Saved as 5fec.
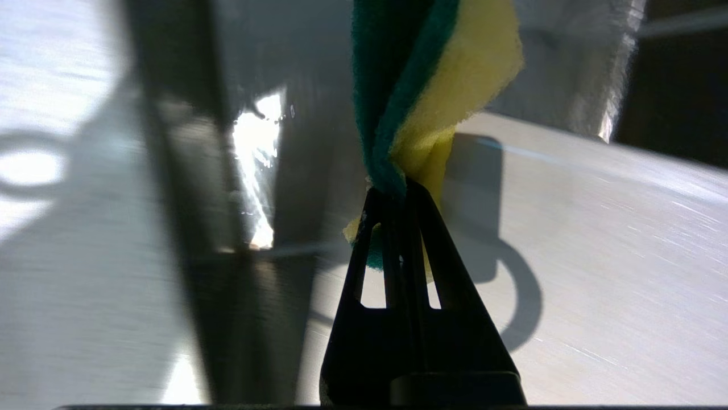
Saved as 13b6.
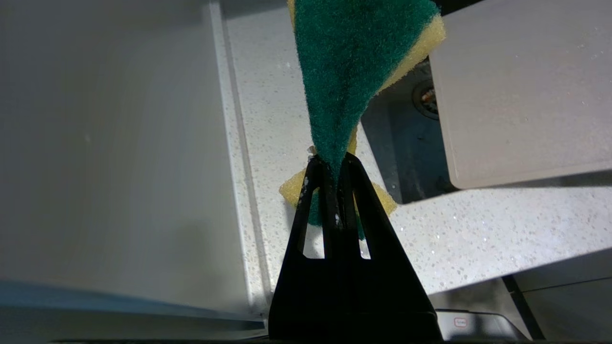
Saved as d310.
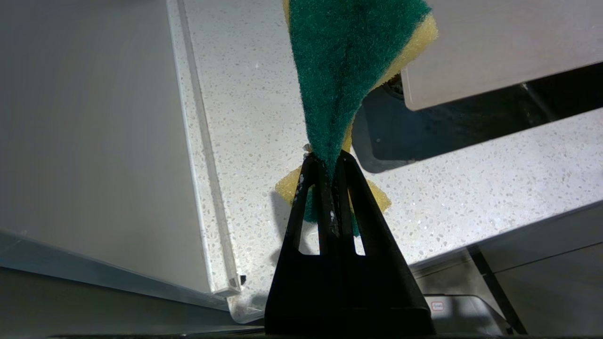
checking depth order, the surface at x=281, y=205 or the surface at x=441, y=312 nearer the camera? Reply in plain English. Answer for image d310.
Closer: the surface at x=281, y=205
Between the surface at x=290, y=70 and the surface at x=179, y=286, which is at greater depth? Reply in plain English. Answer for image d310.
The surface at x=290, y=70 is farther.
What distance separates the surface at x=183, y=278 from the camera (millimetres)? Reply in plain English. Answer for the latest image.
221 mm, roughly.
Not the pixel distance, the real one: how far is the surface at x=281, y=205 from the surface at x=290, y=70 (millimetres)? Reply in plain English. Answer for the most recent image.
About 187 mm.
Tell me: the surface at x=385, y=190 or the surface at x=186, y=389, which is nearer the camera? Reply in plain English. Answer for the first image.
The surface at x=385, y=190 is nearer the lens.
